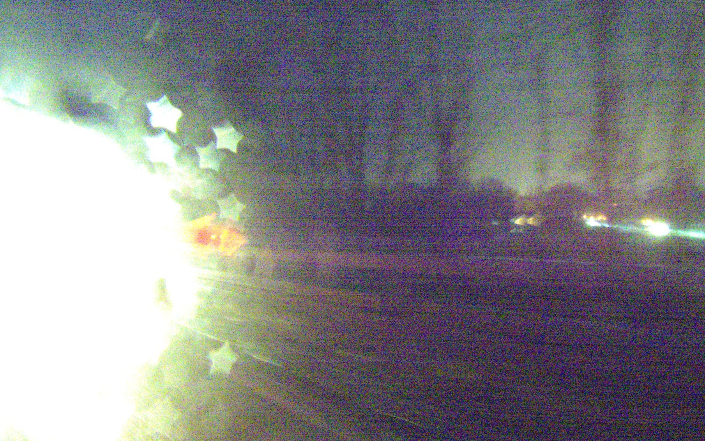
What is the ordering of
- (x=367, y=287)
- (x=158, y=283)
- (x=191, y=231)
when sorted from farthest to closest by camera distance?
(x=191, y=231), (x=367, y=287), (x=158, y=283)

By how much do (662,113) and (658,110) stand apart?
11 cm

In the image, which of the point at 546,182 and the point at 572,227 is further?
the point at 572,227

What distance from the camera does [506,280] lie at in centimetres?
3306

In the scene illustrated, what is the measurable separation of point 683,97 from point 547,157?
36.3 ft

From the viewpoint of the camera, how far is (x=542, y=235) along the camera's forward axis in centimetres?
1661

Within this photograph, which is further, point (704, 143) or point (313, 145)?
point (313, 145)

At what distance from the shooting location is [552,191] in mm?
16746

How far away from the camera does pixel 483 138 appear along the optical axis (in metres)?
14.1

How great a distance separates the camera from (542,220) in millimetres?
16794

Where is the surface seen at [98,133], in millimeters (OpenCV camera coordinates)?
(-10952, -3638, 16463)

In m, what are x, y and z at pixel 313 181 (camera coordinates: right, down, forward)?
(-2.43, -2.40, 24.33)

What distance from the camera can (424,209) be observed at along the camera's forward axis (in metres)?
24.8

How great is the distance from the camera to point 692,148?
6.56 meters

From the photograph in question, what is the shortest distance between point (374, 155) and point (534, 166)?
365 inches

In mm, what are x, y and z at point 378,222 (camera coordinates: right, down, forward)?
(1500, 124, 22420)

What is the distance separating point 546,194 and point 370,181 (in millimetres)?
11048

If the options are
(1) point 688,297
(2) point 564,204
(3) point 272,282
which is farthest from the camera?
(2) point 564,204

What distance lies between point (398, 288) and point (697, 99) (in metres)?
16.5

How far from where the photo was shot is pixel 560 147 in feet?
31.9

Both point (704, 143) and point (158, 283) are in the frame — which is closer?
point (704, 143)

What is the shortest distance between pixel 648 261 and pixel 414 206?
856 inches

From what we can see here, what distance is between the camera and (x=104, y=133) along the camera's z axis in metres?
16.5
